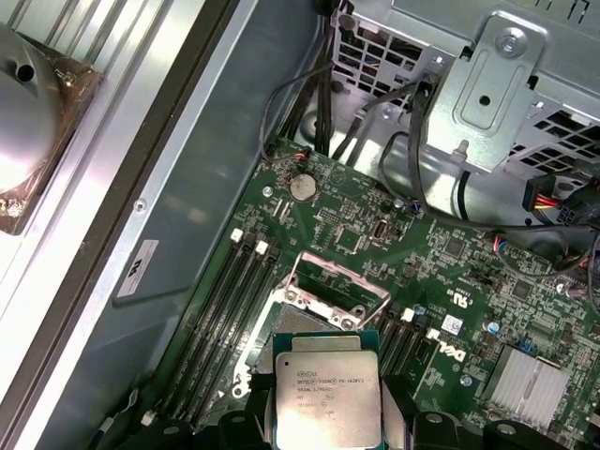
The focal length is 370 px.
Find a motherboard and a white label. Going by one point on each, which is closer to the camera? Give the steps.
Motherboard: pixel (490, 342), depth ≈ 27.2 cm
White label: pixel (141, 262), depth ≈ 17.5 cm
Compare the depths: 17.5 < 27.2
Answer: white label
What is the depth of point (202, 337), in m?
0.279
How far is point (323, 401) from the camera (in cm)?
14.0
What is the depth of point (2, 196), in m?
0.311
